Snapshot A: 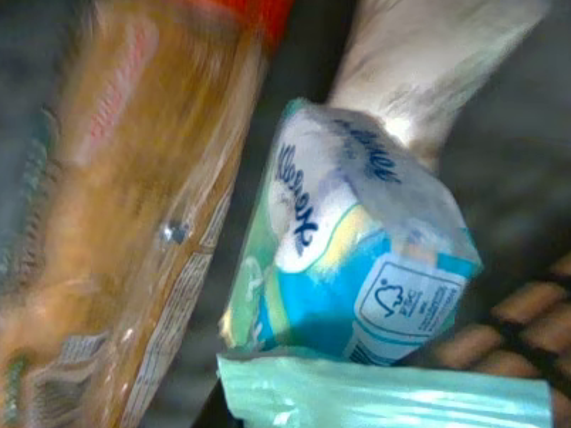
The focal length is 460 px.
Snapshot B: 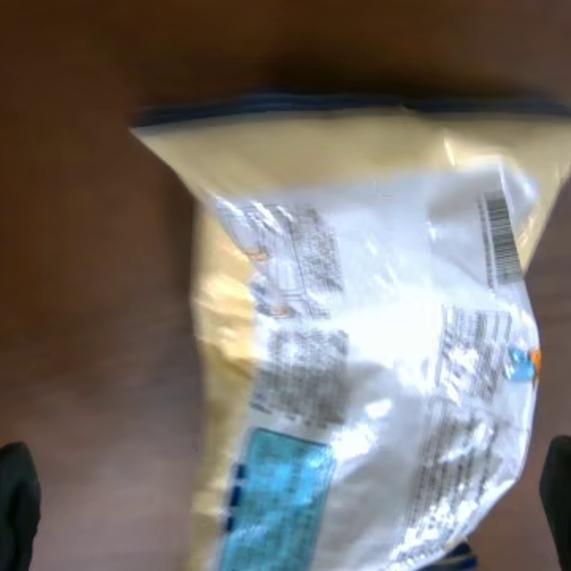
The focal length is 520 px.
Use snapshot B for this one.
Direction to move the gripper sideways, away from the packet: left.
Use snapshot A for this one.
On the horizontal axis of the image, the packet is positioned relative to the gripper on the left.
